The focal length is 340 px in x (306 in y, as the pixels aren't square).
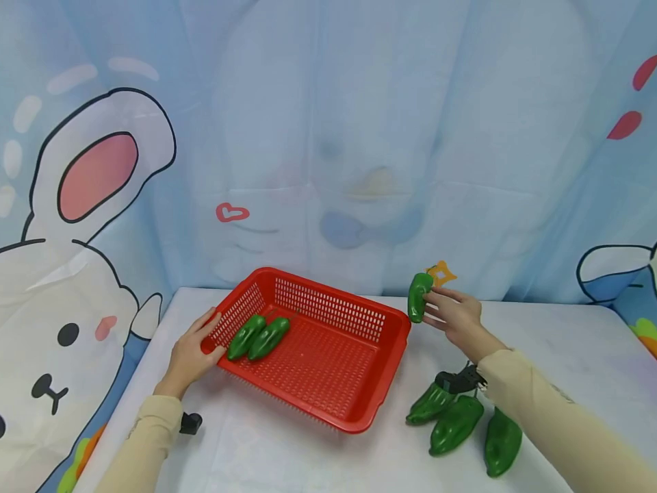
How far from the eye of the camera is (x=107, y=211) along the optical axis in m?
0.512

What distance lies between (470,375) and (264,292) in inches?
17.47

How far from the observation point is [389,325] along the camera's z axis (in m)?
0.674

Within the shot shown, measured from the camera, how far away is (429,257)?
778 millimetres

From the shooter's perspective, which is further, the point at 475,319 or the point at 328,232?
the point at 328,232

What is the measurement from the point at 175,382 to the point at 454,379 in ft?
1.401

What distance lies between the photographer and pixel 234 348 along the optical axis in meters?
0.667

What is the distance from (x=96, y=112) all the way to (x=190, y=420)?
0.548m

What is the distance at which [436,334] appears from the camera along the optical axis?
752mm

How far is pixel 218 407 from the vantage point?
602mm

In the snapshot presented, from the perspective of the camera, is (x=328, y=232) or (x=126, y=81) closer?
(x=126, y=81)

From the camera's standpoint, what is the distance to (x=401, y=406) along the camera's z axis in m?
0.630

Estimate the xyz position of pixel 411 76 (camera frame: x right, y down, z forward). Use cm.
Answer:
(11.2, -26.4, 49.2)

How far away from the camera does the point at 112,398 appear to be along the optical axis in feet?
1.860

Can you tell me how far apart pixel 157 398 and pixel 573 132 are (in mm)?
750

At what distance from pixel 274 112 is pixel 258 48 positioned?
0.101 m

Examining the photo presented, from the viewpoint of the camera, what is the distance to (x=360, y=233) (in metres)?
0.714

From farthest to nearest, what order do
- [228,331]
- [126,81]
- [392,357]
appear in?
[228,331] → [392,357] → [126,81]

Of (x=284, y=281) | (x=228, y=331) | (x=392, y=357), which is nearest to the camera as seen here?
(x=392, y=357)

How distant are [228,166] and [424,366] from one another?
0.572m

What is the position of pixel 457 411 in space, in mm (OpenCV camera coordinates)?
(210, 304, 598)

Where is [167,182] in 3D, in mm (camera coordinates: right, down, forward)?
(-307, -136, 605)

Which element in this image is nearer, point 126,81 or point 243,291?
point 126,81
